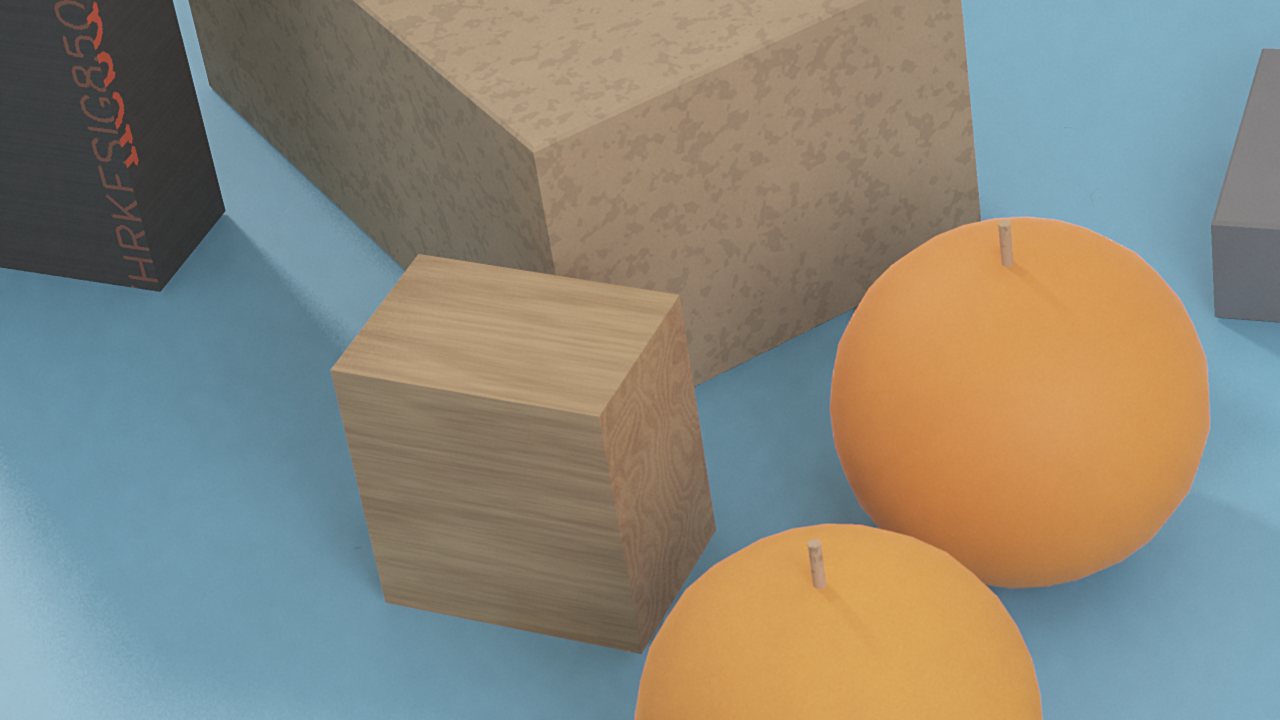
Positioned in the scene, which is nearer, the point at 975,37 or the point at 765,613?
the point at 765,613

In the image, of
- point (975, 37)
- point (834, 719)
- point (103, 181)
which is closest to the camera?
point (834, 719)

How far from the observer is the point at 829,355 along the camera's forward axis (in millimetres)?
823

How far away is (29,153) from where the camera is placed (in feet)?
2.84

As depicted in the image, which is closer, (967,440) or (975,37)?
(967,440)

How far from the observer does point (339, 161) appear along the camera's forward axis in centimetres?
88.0

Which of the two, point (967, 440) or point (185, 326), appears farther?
point (185, 326)

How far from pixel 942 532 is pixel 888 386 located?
0.105 feet

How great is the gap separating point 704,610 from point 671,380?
0.308ft

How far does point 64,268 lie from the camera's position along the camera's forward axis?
0.89m

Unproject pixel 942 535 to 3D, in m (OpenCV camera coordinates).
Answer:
(0.062, 0.036, 0.718)

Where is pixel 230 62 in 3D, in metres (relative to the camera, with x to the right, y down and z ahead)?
(-0.108, -0.078, 0.925)

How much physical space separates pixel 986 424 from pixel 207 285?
25.2cm

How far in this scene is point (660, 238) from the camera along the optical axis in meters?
0.79

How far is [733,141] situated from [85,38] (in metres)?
0.16

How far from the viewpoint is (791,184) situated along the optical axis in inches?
31.68

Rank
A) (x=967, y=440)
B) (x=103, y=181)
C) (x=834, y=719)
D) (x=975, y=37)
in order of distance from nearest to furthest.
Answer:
(x=834, y=719) < (x=967, y=440) < (x=103, y=181) < (x=975, y=37)

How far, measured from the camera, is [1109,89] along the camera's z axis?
894mm

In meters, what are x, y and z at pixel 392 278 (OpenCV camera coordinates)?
(-0.061, -0.020, 0.870)

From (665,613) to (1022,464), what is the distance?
0.10 m

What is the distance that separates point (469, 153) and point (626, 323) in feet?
0.27

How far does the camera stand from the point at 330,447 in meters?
0.82

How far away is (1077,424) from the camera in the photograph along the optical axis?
703 millimetres
